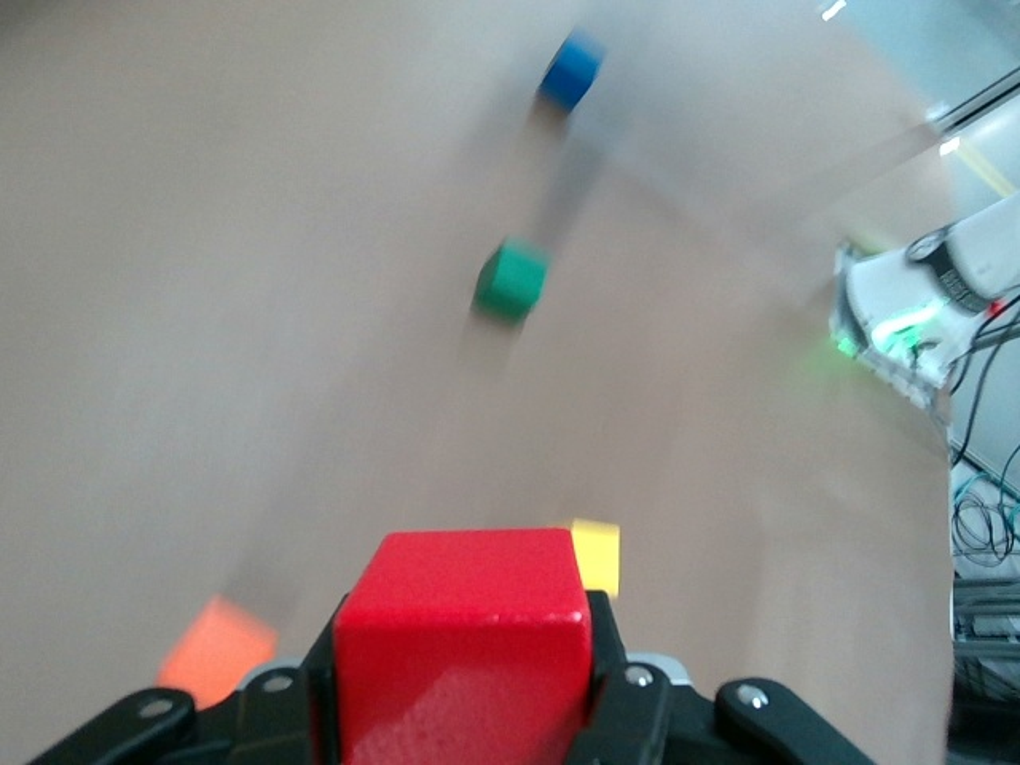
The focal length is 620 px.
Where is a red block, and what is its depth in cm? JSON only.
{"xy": [462, 630], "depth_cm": 11.9}
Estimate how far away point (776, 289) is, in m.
0.83
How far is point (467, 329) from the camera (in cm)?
58.7
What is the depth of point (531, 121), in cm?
71.0
